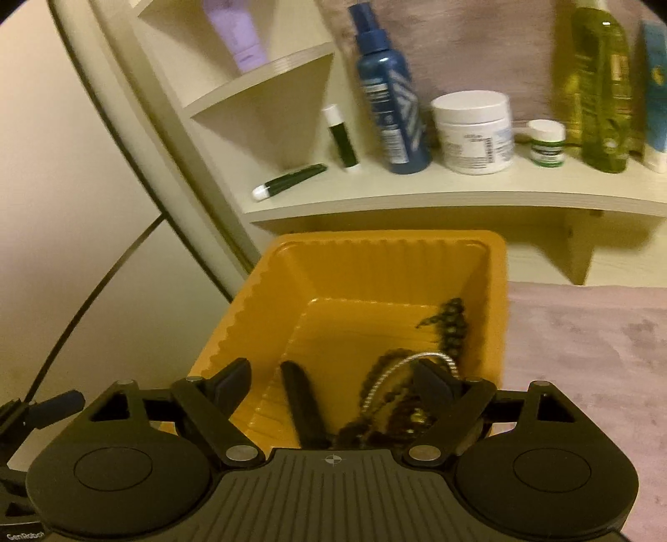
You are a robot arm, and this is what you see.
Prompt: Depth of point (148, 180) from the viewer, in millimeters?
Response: 398

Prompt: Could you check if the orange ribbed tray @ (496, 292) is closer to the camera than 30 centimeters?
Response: yes

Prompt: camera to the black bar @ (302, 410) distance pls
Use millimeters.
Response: 216

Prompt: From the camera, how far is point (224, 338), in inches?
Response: 9.3

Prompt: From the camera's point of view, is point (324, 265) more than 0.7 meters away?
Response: no

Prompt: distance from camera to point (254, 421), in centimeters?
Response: 24.1

